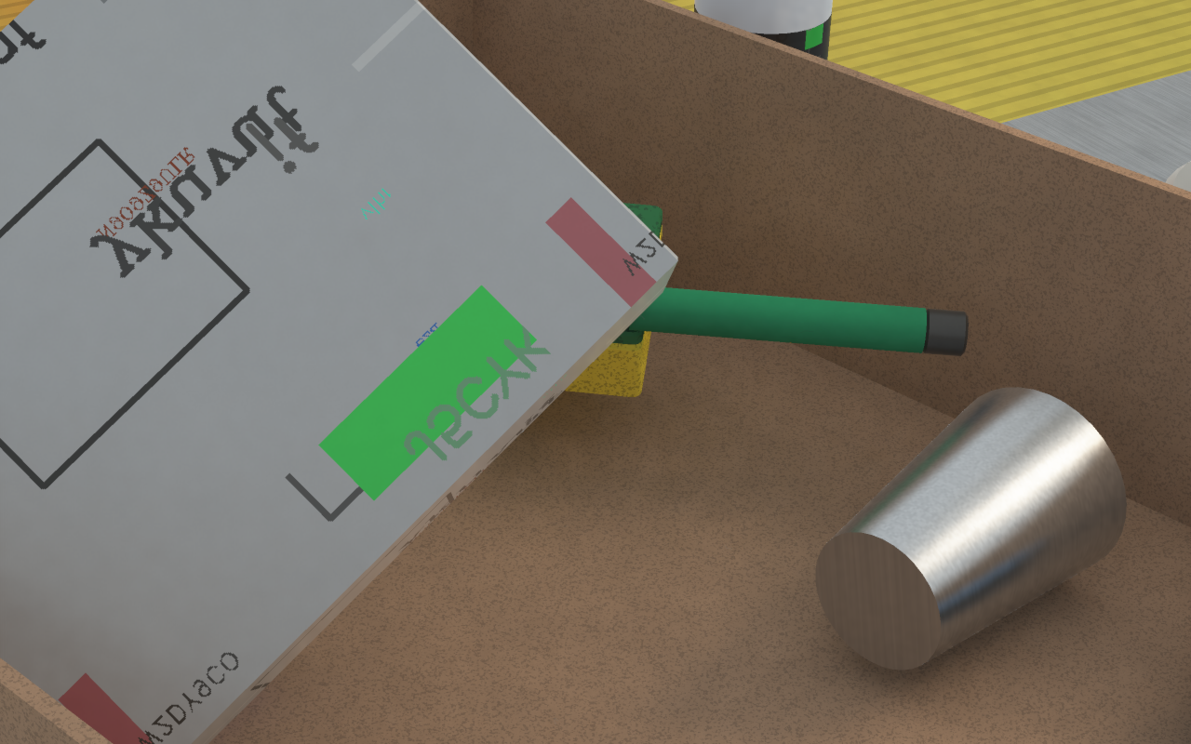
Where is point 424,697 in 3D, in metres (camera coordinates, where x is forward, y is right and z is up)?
(0.645, -0.051, -0.098)

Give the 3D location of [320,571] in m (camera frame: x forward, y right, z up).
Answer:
(0.557, -0.071, -0.052)

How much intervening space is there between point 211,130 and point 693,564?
229mm

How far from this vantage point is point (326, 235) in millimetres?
567

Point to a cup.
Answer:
(972, 529)

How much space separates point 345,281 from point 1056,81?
9.165 ft

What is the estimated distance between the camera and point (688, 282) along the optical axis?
0.851 metres

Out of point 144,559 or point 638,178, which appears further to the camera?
point 638,178

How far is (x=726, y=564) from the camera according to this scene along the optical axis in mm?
705

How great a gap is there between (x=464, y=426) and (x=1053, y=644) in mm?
222

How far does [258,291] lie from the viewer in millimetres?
565

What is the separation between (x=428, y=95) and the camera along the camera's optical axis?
572 mm

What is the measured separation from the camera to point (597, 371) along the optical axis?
2.407 ft

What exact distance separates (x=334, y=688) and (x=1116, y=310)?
0.287 m

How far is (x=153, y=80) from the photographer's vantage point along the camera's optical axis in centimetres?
57.0

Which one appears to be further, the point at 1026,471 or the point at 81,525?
the point at 1026,471

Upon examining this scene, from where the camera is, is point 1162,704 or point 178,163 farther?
point 1162,704

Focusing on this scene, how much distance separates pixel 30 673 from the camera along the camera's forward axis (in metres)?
0.551
